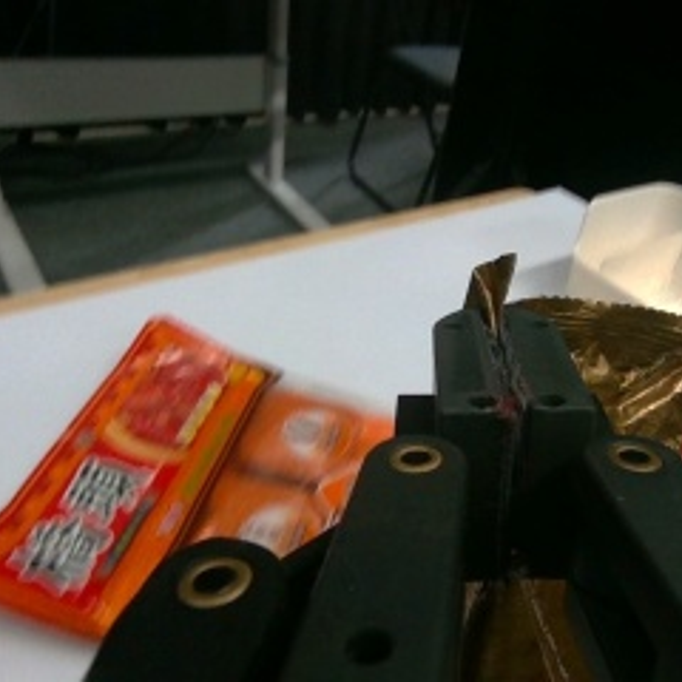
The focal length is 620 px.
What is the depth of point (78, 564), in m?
0.27
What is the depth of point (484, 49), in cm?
147.9
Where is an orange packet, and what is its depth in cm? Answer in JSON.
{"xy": [61, 558], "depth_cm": 27.2}
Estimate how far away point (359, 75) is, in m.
2.46
